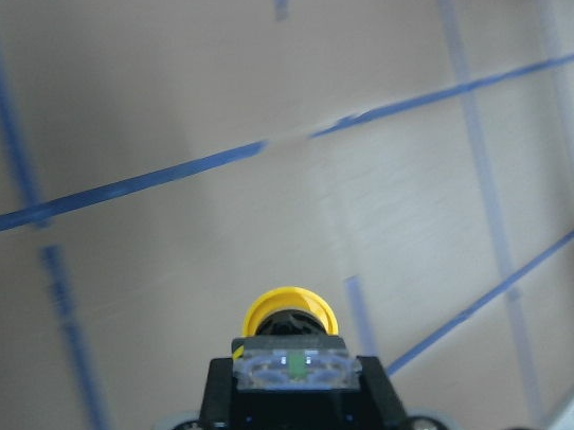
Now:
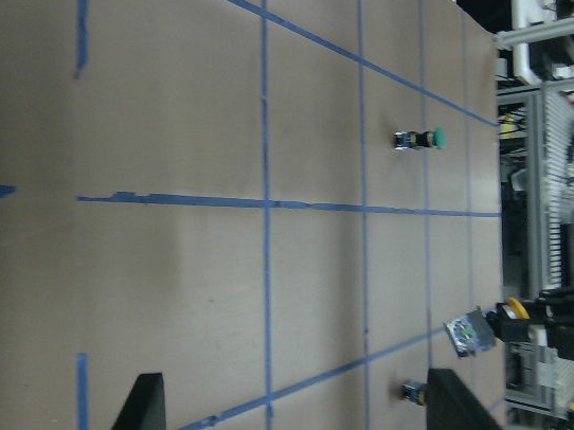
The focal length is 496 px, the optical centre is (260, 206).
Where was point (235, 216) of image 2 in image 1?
[440, 110]
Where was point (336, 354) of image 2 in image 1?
[560, 223]
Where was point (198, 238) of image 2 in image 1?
[414, 143]
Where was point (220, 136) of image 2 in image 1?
[407, 30]
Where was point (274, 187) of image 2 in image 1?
[467, 68]
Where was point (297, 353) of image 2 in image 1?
[524, 231]
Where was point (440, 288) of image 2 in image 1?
out of view
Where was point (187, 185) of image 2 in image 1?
[392, 92]
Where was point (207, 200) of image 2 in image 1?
[412, 102]
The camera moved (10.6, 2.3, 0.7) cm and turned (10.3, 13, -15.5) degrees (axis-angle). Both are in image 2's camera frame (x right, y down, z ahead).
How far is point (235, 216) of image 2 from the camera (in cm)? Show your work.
Same point in image 1: (440, 110)
Lens distortion: small
With the camera's turn undone = (440, 110) rotated by (-10.3, -13, 15.5) degrees = (326, 236)
Disparity in x = 326 - 235 = 91 px
Pixels from centre = 326 - 260 = 66 px
Depth = (focal length · move right - pixels from centre · move ahead) / disparity = (496 · 10.6 - 66 · 0.7) / 91 = (5257.6 - 46.2) / 91 = 5211.4 / 91 = 57.3 cm
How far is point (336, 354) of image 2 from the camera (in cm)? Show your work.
Same point in image 1: (560, 223)
Lens distortion: small
With the camera's turn undone = (560, 223) rotated by (-10.3, -13, 15.5) degrees = (406, 368)
Disparity in x = 406 - 336 = 70 px
Pixels from centre = 406 - 260 = 146 px
Depth = (focal length · move right - pixels from centre · move ahead) / disparity = (496 · 10.6 - 146 · 0.7) / 70 = (5257.6 - 102.2) / 70 = 5155.4 / 70 = 73.6 cm
